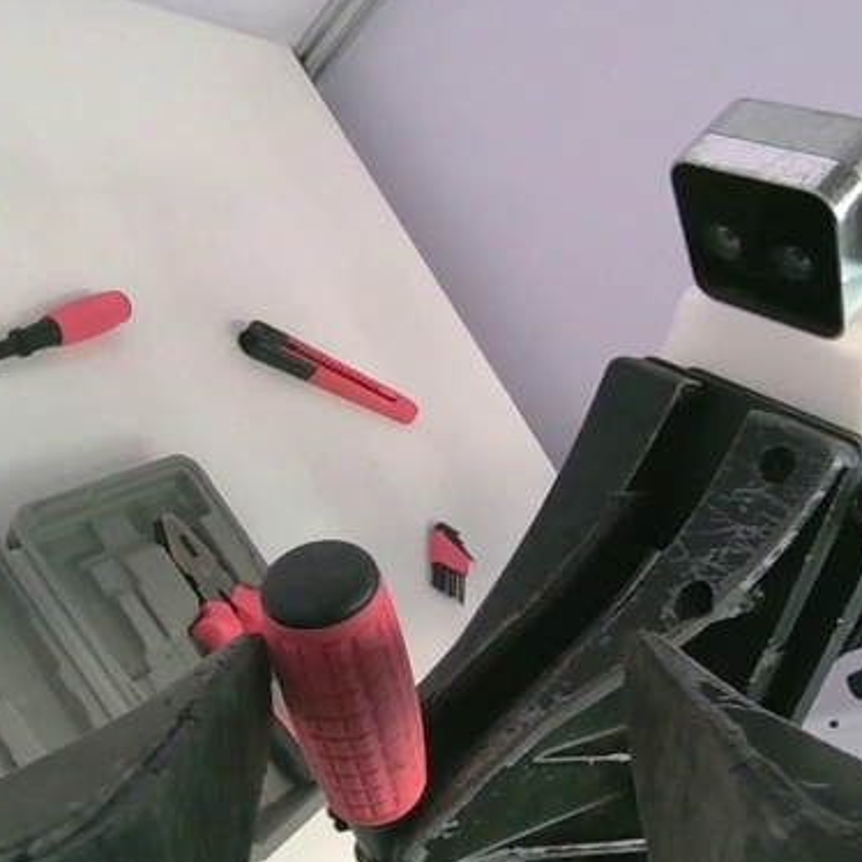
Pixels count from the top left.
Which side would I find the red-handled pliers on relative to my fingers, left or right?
Left

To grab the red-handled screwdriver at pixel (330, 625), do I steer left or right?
Left

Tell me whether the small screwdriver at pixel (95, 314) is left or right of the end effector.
Left

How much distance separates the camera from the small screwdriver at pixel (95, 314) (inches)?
20.1 inches

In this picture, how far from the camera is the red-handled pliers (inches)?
18.5 inches

